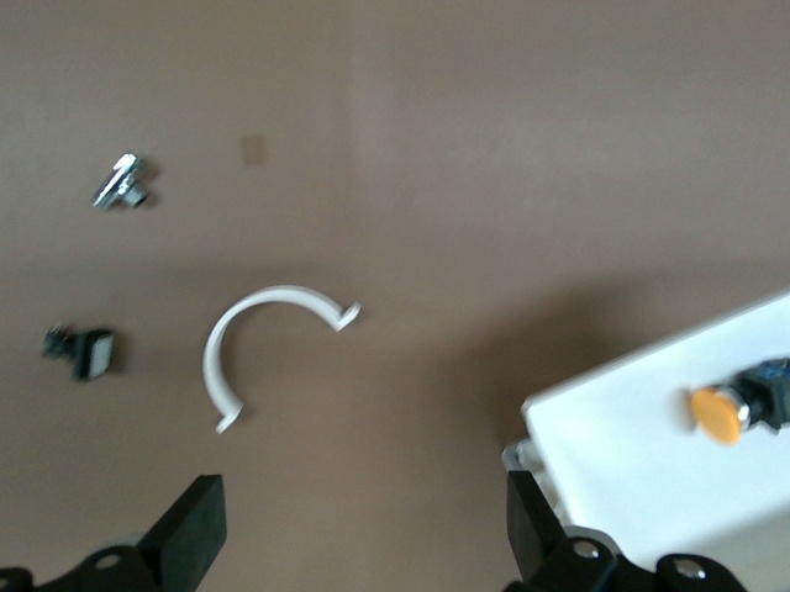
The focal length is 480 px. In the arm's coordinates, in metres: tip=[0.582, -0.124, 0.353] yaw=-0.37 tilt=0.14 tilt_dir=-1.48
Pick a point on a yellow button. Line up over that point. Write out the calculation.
Yellow button: at (714, 410)
Where the gripper would land: (367, 288)
Error right in the picture ≈ 0.240 m
Error up in the picture ≈ -0.055 m
Picture right, in the arm's axes = (cos(yaw), sin(yaw)) = (cos(-0.37), sin(-0.37)) = (0.932, -0.362)
Picture up, in the arm's axes = (-sin(yaw), cos(yaw)) = (0.362, 0.932)
Move = error right * picture right + error up * picture up = 0.240 * (0.932, -0.362) + (-0.055) * (0.362, 0.932) = (0.204, -0.138) m
Goal = tip + move = (0.582, -0.124) + (0.204, -0.138) = (0.786, -0.262) m
Length of the move = sqrt(0.204^2 + (-0.138)^2) = 0.246 m
Already lined up (within 0.02 m)? 0.246 >= 0.02, so no
